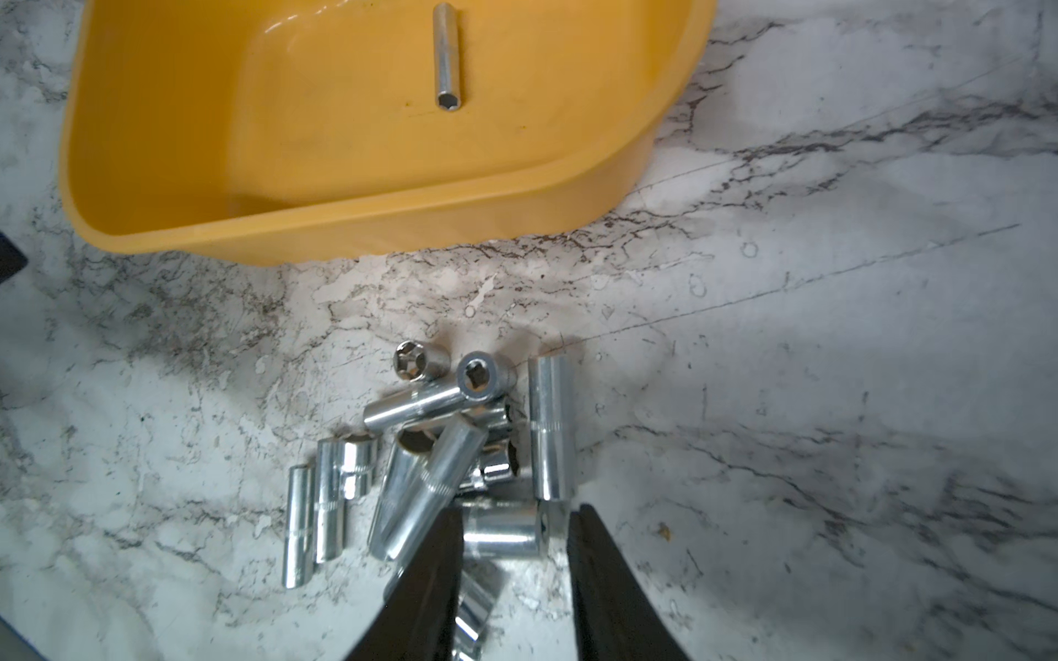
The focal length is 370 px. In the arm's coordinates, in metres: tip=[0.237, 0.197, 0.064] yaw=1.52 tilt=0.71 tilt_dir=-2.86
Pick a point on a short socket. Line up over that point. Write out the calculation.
Short socket: pixel (501, 536)
Where the gripper would land: (550, 495)
Error right in the picture ≈ -0.017 m
Error up in the picture ≈ -0.014 m
Picture right, in the arm's axes = (cos(yaw), sin(yaw)) = (cos(1.52), sin(1.52)) = (0.051, 0.999)
Picture up, in the arm's axes = (-sin(yaw), cos(yaw)) = (-0.999, 0.051)
Move = error right × picture right + error up × picture up = -0.017 × (0.051, 0.999) + (-0.014) × (-0.999, 0.051) = (0.013, -0.018) m
Goal = tip + move = (0.237, 0.197) + (0.013, -0.018) = (0.250, 0.179) m
Length of the move = √(0.013² + (-0.018)²) = 0.022 m
Lined up already (within 0.02 m)? 0.022 ≥ 0.02, so no
